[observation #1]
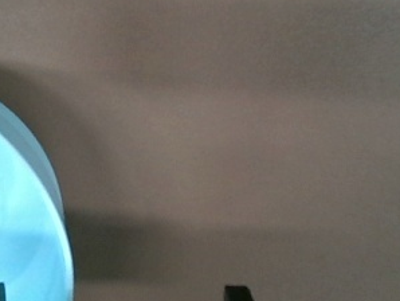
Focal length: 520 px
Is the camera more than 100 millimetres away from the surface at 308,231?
yes

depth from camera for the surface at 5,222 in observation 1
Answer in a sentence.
The z-distance from the camera to the surface at 5,222 in observation 1 is 172 millimetres.

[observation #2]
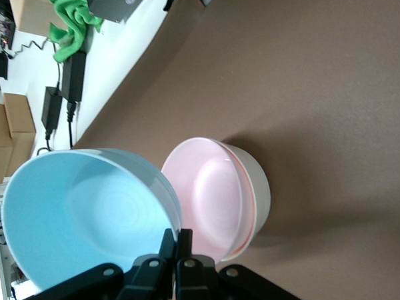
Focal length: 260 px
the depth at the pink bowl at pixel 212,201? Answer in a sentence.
The distance between the camera and the pink bowl at pixel 212,201 comes out to 285 millimetres.

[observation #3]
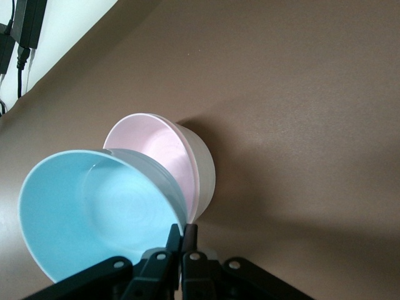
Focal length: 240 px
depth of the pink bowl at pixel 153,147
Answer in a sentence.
The camera is separated from the pink bowl at pixel 153,147 by 255 millimetres.

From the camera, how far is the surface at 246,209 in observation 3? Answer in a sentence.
The depth of the surface at 246,209 in observation 3 is 216 millimetres.

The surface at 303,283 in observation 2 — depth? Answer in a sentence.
The distance between the lens and the surface at 303,283 in observation 2 is 232 millimetres.

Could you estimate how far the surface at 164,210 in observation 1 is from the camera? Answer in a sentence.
The camera is separated from the surface at 164,210 in observation 1 by 179 millimetres.

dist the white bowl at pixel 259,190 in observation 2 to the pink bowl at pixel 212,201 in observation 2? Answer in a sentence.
The 3D distance between the white bowl at pixel 259,190 in observation 2 and the pink bowl at pixel 212,201 in observation 2 comes to 72 millimetres.

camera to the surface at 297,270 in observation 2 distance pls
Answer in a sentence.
In camera coordinates, the surface at 297,270 in observation 2 has a depth of 236 millimetres.

